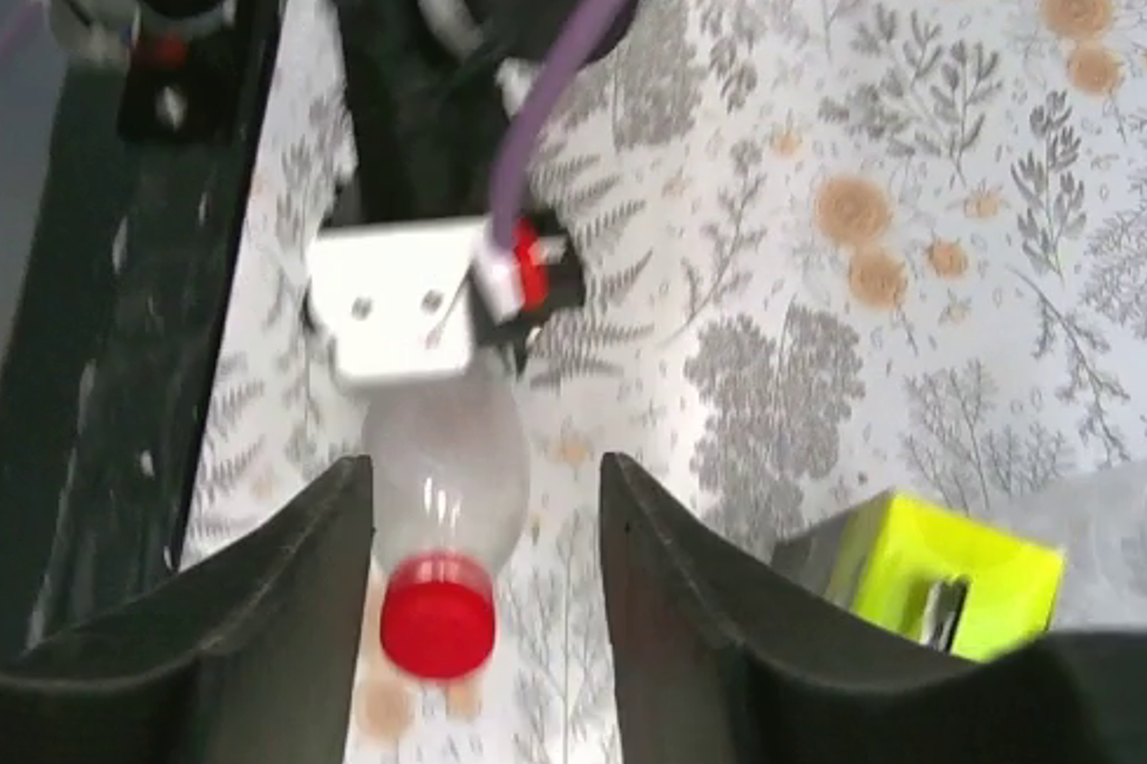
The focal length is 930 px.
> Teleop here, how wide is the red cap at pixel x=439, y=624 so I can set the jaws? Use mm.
That'd be about 29 mm.
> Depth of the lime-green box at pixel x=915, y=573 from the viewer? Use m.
The camera is 0.268 m from the lime-green box at pixel x=915, y=573.
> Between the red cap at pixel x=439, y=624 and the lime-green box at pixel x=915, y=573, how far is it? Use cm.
Around 14.1 cm, point to point.
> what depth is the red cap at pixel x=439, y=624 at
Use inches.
Close to 9.4 in.
